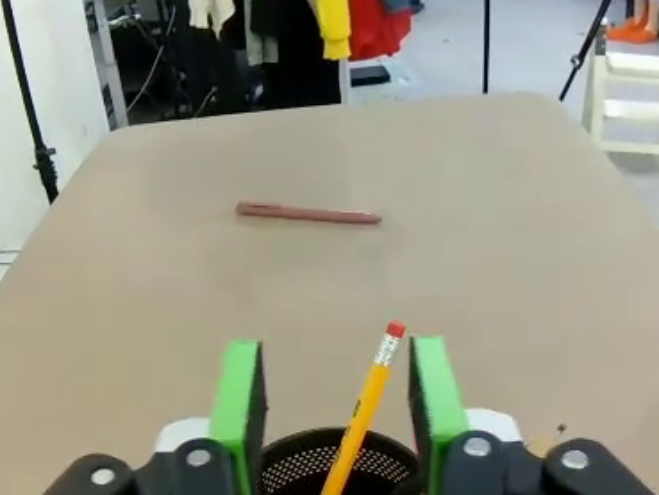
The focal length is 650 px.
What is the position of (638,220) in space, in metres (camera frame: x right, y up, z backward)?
(0.281, 0.021, -0.545)

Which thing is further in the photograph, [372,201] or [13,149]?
[13,149]

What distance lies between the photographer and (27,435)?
39.7cm

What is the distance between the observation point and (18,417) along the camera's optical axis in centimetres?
41.1

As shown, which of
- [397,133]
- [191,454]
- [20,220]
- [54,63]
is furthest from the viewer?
[20,220]

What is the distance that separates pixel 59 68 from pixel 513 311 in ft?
5.304

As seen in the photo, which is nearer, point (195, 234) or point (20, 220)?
point (195, 234)

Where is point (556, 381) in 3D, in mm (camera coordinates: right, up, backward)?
(147, -89, -401)

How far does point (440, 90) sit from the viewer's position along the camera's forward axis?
10.574 feet

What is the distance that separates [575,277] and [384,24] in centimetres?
142.8

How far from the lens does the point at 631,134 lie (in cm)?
271.4

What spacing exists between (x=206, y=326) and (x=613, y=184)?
0.409 metres

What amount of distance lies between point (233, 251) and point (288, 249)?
49 mm

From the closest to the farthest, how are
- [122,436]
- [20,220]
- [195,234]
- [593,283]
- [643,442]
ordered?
[643,442]
[122,436]
[593,283]
[195,234]
[20,220]

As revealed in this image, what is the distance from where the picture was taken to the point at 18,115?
170.9 cm

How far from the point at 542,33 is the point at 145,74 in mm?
2634

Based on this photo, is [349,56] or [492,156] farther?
[349,56]

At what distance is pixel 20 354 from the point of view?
46.7 cm

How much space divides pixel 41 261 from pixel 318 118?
0.382m

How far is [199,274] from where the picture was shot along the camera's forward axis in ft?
1.772

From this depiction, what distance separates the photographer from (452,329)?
0.457 meters

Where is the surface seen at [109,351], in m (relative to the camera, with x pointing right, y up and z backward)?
(-0.164, -0.080, -0.467)

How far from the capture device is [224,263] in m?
0.554
